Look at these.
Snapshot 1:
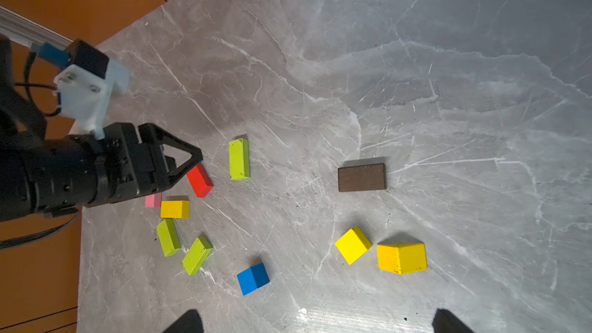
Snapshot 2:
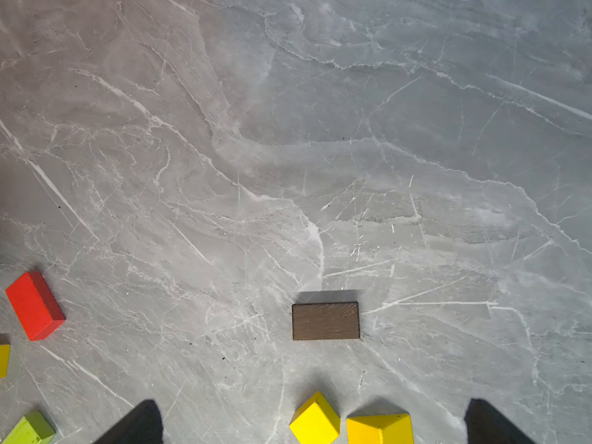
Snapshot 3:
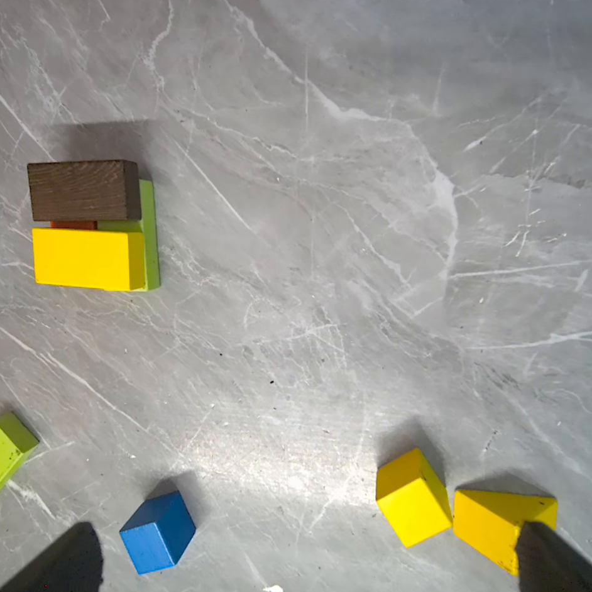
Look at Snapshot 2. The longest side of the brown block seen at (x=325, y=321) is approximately 0.060m.
